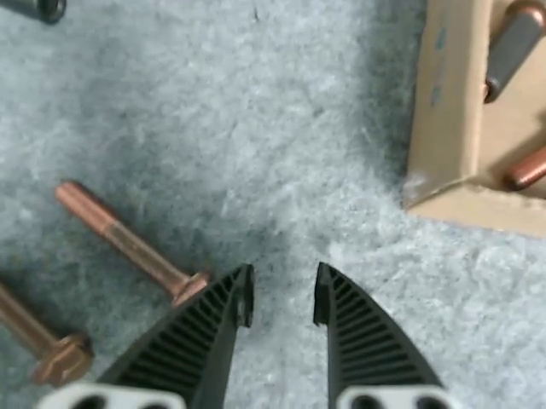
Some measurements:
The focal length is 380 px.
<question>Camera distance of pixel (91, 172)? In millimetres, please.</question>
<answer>153mm.</answer>
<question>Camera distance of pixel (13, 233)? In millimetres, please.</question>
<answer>147mm.</answer>
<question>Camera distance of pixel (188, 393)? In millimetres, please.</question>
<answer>78mm.</answer>
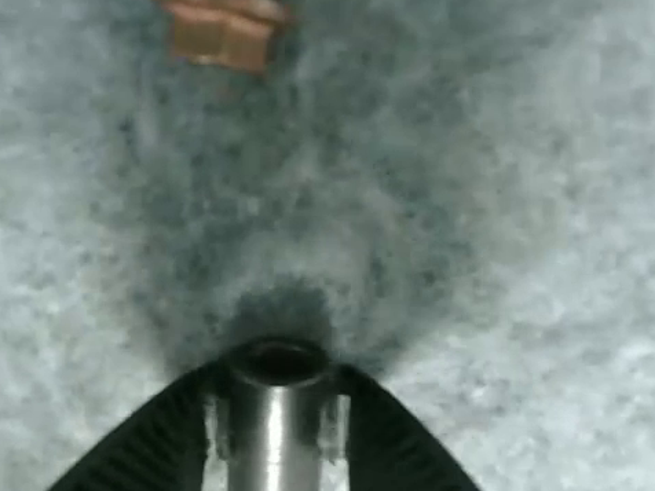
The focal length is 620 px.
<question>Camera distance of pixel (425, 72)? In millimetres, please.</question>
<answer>112mm.</answer>
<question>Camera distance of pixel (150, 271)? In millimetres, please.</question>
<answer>128mm.</answer>
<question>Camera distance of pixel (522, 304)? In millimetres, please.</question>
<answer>128mm.</answer>
